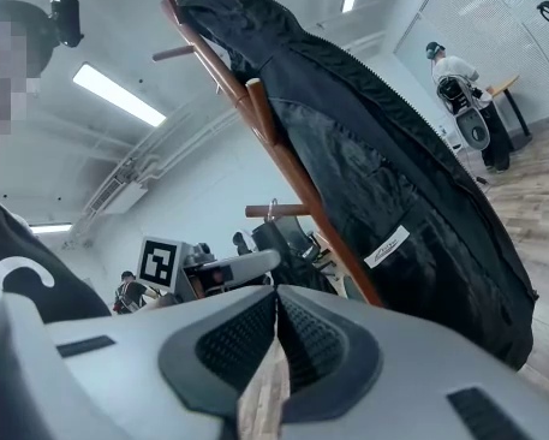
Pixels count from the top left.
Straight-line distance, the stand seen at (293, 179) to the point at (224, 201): 118.1 in.
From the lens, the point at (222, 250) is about 123.0 in away.
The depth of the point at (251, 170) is 119.4 in.
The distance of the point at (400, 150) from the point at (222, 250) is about 126.1 in.
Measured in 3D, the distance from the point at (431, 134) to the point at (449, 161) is 1.5 in.
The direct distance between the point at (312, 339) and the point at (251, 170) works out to 123.0 in.
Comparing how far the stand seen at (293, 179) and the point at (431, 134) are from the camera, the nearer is the point at (431, 134).
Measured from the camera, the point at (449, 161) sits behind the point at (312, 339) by 2.8 in.
